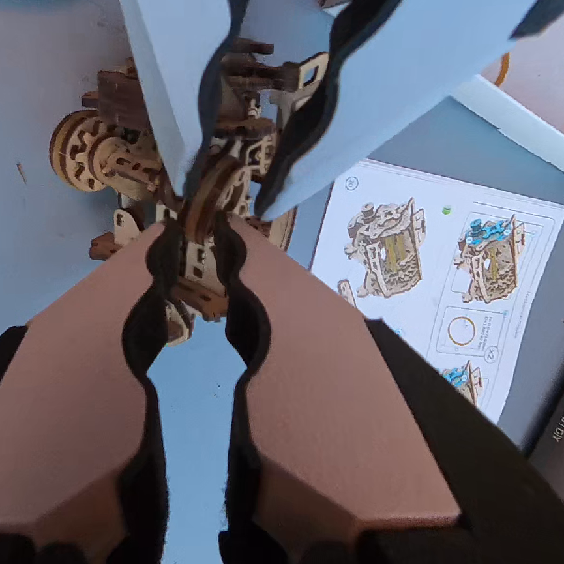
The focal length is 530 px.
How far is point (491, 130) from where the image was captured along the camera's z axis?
274 mm

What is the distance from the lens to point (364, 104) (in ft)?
0.31

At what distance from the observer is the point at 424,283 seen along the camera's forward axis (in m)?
0.29

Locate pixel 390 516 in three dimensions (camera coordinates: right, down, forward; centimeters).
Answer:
(1.2, 2.8, 6.8)

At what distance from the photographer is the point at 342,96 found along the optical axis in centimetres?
9.3

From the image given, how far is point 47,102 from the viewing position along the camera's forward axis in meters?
0.19

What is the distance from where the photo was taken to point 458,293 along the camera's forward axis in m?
0.30

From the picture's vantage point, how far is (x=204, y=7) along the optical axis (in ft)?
0.27

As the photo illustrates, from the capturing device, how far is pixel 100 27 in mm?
188

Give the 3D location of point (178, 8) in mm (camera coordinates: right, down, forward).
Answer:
(-18, -45, 83)

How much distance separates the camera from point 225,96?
142 mm
